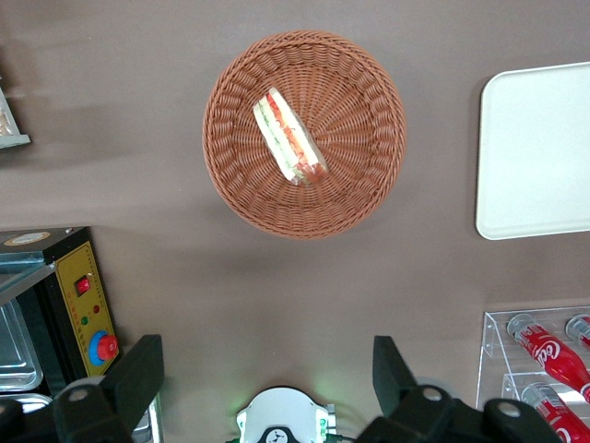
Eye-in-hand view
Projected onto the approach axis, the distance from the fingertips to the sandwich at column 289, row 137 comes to 33.0 centimetres.
